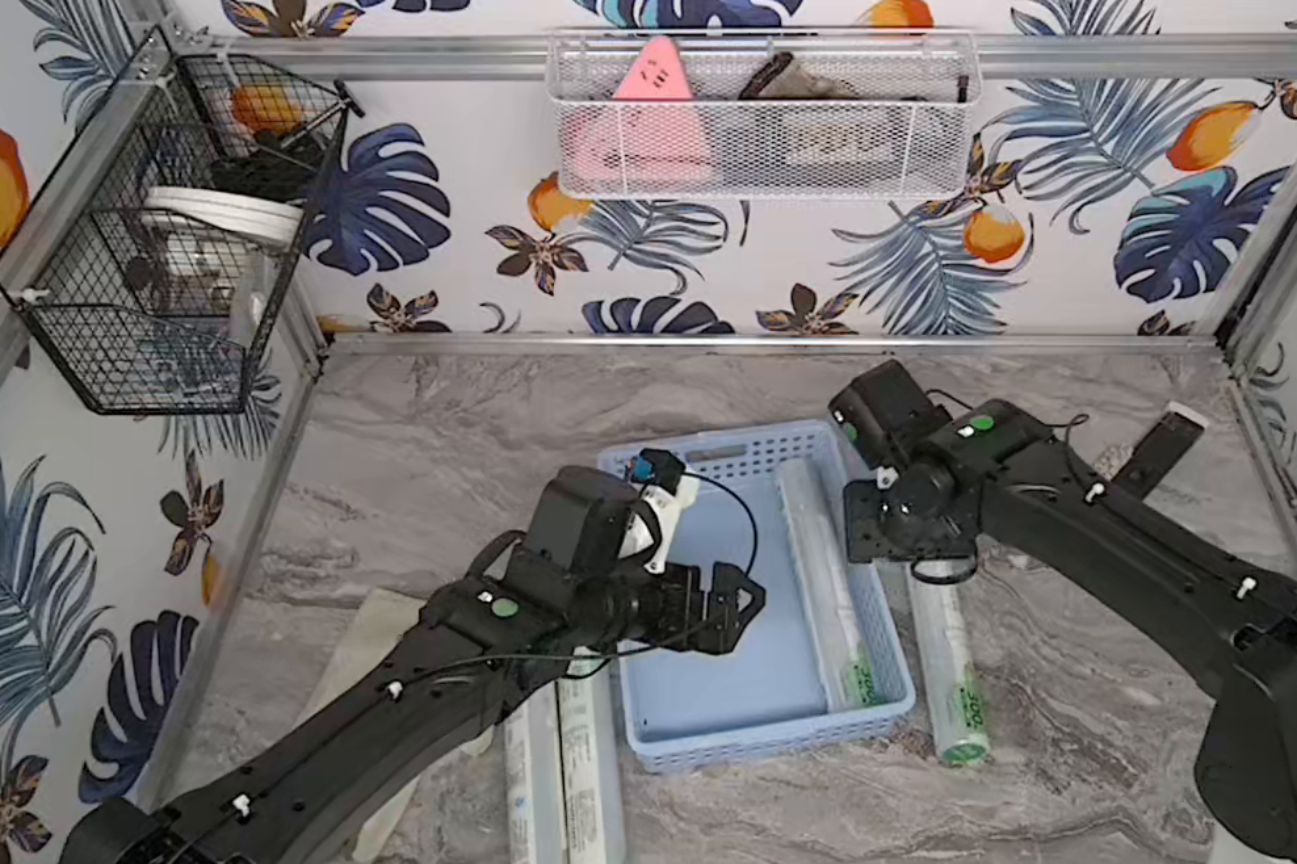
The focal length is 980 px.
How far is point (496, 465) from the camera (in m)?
1.117
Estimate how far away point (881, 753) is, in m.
0.910
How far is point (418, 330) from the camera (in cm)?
127.6
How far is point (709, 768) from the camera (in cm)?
89.5
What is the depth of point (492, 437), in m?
1.143
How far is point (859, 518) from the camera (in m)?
0.804
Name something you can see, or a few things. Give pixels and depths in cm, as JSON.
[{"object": "white container in wire basket", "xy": [242, 258], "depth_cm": 81.8}]
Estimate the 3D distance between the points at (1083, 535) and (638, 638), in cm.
32.5
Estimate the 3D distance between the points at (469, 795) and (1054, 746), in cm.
54.1
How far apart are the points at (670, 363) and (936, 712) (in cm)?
54.6
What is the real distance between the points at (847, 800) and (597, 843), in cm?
22.7
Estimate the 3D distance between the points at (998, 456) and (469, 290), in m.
0.823
